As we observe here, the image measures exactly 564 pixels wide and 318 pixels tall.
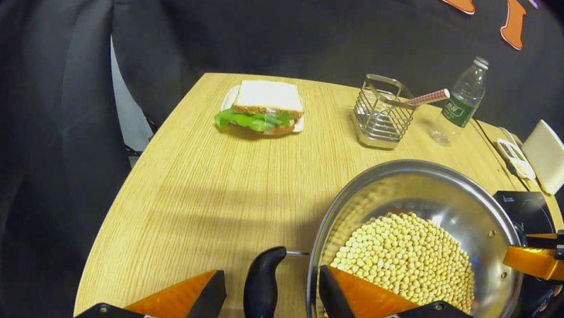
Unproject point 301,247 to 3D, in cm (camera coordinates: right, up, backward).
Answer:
(2.0, -9.6, -20.0)

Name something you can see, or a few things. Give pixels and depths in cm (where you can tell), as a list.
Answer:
- plate (298, 125): 32.6 cm
- wire basket (381, 117)
- steel pot (424, 190): 21.6 cm

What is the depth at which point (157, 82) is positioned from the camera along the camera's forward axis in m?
0.541

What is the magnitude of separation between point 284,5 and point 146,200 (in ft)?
1.684

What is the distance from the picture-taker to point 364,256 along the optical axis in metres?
0.188

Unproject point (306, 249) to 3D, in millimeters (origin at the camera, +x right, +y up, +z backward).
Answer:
(24, -99, -199)

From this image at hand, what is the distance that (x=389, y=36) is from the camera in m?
0.437

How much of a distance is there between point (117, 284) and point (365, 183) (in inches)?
10.10

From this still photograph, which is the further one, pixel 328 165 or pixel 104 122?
pixel 104 122

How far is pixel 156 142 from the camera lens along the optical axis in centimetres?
28.5

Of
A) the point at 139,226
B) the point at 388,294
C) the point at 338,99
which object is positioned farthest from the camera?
the point at 338,99

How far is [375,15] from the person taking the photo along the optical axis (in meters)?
0.397

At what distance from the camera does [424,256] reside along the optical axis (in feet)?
0.611

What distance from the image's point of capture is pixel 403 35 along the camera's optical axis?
424 mm

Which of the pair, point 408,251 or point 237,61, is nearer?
point 408,251

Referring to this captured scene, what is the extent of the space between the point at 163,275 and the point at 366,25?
63.7 cm

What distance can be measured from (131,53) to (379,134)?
25.08 inches

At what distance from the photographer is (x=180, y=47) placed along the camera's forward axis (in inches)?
19.13
